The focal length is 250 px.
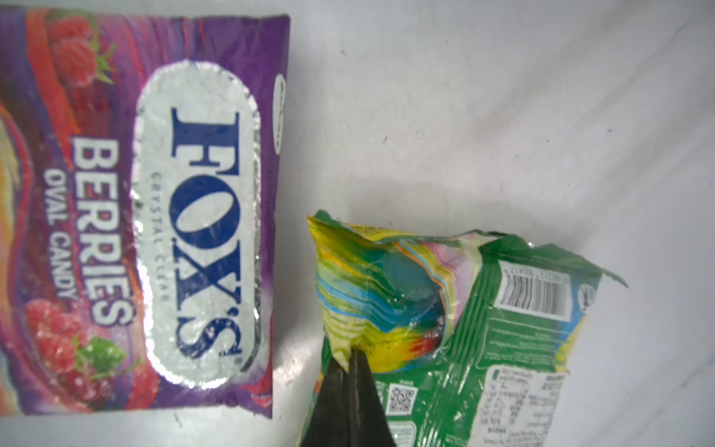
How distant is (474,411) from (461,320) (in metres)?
0.041

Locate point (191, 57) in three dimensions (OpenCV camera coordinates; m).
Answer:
(-0.046, -0.046, 0.074)

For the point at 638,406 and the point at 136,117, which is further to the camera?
the point at 638,406

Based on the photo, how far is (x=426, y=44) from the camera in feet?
0.329

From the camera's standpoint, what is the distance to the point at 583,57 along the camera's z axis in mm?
110

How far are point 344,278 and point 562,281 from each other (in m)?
0.092

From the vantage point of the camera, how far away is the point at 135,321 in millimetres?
77

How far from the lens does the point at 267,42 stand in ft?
0.259

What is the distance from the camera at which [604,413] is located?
5.43 inches

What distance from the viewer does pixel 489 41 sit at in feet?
0.339

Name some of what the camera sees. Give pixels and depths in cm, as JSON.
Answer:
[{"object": "purple bag", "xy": [155, 217], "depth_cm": 7.5}, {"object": "green bag", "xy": [504, 348], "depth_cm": 10.2}]

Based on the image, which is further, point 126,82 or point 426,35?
point 426,35

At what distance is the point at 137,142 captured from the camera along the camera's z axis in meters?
0.072

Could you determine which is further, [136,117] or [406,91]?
[406,91]

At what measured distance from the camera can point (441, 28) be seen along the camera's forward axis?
100 mm

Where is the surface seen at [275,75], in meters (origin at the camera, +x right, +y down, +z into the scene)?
(-0.023, -0.044, 0.080)

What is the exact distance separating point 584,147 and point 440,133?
71 millimetres

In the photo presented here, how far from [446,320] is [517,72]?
0.102 metres
